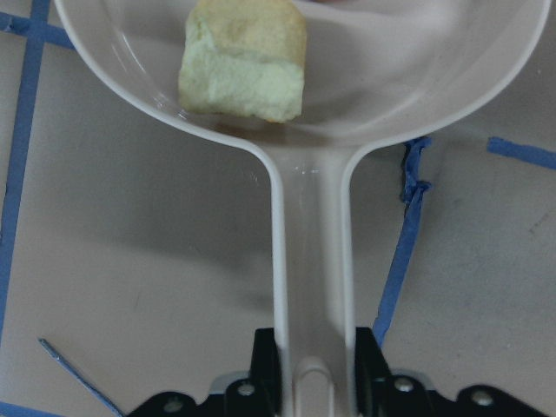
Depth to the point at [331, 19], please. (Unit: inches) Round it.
Its depth is about 8 in.
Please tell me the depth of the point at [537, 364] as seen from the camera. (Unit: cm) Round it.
The point at [537, 364] sits about 26 cm away.
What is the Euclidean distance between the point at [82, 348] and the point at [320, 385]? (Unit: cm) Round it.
Just about 18 cm.
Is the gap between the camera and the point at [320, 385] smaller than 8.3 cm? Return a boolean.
False
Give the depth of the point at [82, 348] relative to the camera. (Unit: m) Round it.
Somewhere near 0.25 m.
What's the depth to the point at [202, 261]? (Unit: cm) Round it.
The camera is 25 cm from the point at [202, 261].
